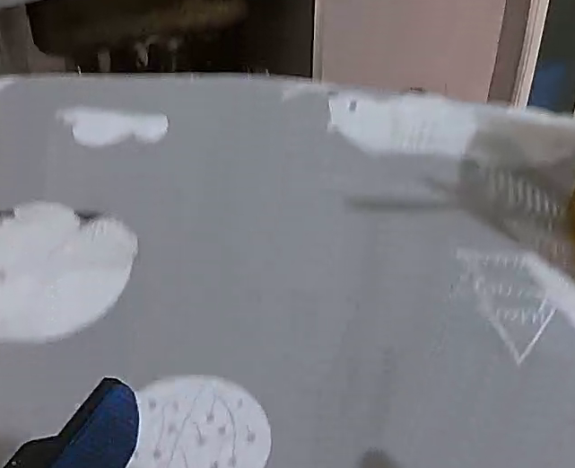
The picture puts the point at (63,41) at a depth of 88 cm.
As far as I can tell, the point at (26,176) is 30 cm from the camera.
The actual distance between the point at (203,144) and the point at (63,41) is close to 71 cm.
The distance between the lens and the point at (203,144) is 33 cm.
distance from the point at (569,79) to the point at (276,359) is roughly 150 cm
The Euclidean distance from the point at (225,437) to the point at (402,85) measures 114 cm.
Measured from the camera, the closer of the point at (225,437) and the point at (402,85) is the point at (225,437).
